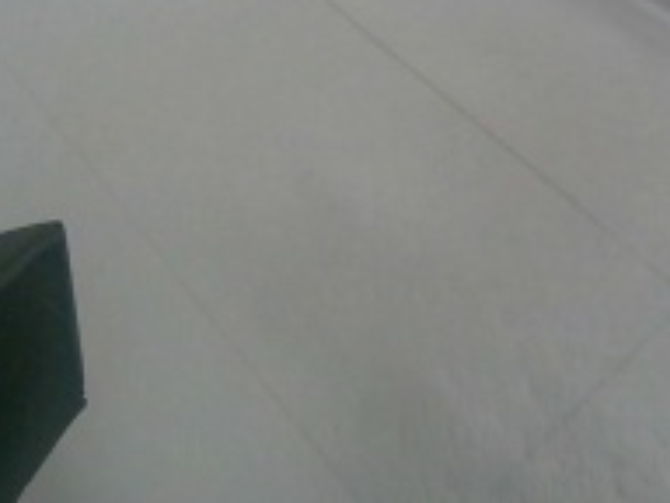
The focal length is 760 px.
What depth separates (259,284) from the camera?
0.20 meters

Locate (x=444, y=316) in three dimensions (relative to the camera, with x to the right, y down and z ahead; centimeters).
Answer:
(2.8, 1.6, 19.2)

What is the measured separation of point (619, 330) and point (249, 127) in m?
0.12

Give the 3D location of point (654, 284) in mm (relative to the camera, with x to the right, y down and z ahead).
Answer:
(81, 8, 188)

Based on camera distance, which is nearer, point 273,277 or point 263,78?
point 273,277

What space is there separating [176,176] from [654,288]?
0.13 metres

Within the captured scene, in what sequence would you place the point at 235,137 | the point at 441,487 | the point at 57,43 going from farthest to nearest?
1. the point at 57,43
2. the point at 235,137
3. the point at 441,487

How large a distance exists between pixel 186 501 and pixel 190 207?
0.08m

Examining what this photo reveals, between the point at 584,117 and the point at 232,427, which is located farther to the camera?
the point at 584,117

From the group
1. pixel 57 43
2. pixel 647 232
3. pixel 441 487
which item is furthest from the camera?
pixel 57 43

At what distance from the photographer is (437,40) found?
232mm

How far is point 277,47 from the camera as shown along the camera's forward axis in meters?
0.24

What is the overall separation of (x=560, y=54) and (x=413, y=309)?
9.4cm

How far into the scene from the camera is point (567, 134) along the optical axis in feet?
0.69

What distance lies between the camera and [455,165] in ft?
0.69

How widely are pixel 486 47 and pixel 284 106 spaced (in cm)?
6.5

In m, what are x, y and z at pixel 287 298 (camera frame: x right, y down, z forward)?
(-0.012, 0.012, 0.199)

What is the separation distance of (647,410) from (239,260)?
0.11 meters

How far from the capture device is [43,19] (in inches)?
10.09

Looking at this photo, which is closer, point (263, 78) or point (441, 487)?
point (441, 487)

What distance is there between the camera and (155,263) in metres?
0.21

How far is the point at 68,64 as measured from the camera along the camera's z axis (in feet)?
0.81

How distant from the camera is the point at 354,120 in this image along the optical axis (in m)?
0.22
